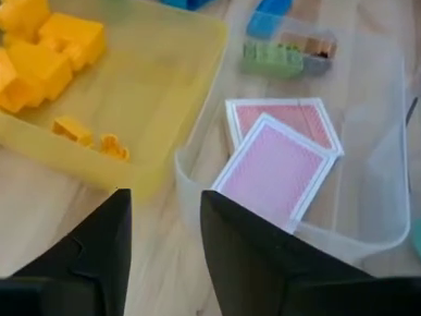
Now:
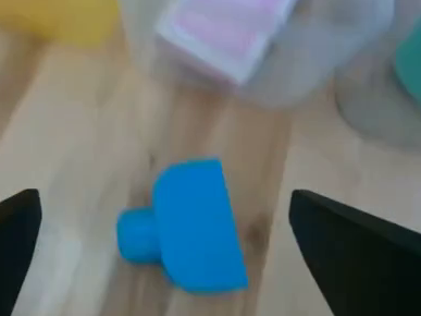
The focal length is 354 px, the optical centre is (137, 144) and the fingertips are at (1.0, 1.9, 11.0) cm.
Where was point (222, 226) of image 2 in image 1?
out of view
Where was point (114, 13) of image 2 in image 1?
[163, 179]
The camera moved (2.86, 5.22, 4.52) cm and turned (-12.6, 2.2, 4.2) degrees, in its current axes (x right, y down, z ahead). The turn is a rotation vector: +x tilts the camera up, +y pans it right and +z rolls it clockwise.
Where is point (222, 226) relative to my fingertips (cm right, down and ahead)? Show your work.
In image 1: out of view, so can't triangulate
Estimated depth ~ 16.7 cm
Right of the camera = (x - centre x) * depth / focal length = (222 - 137) * 16.7 / 354 = 4.0 cm
Down from the camera = (y - centre y) * depth / focal length = (226 - 144) * 16.7 / 354 = 3.9 cm
Offset = (right, down, depth) - fingertips = (4.0, 3.9, 16.7) - (1.0, 1.9, 11.0) = (3.0, 2.0, 5.7) cm
If I closed now, would that point be between the fingertips? no
